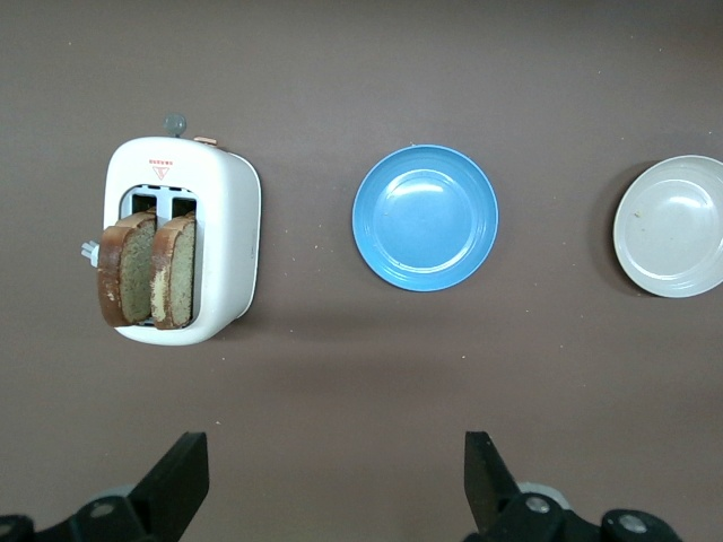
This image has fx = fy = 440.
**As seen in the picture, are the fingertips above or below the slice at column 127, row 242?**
The fingertips appear below the slice at column 127, row 242 in the picture.

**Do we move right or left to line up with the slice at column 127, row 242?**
In the photo, the slice at column 127, row 242 is found to the left of the gripper.

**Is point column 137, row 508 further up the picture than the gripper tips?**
No.

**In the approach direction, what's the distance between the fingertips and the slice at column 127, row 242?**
In the pointing direction, the distance still to close between the jaws and the slice at column 127, row 242 is 24.4 centimeters.

